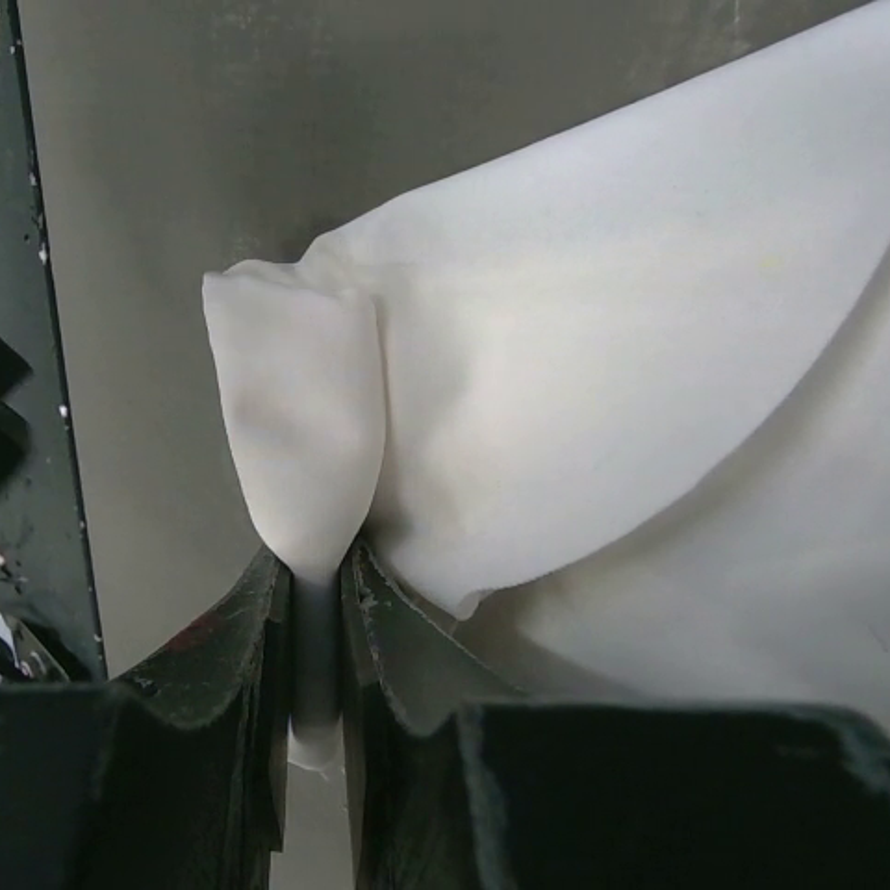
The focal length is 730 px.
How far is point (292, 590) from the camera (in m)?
0.119
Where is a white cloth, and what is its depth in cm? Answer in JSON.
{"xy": [501, 366], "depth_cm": 11.2}
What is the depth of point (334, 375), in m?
0.121
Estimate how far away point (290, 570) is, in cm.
12.1
